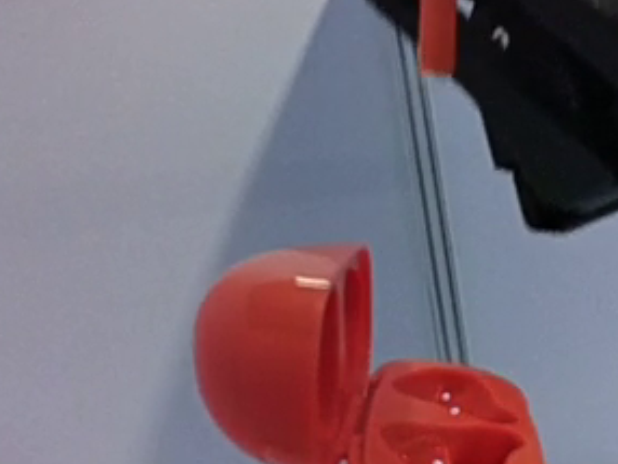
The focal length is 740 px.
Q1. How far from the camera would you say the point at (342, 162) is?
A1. about 92.4 cm

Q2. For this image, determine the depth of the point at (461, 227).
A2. about 102.5 cm

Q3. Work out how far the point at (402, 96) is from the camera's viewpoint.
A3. about 102.8 cm

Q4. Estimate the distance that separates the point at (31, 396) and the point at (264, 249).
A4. about 31.4 cm

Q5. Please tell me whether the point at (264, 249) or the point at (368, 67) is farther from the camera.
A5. the point at (368, 67)

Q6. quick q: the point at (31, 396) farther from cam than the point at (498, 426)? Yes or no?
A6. yes

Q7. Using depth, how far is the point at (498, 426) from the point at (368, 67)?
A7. about 93.7 cm

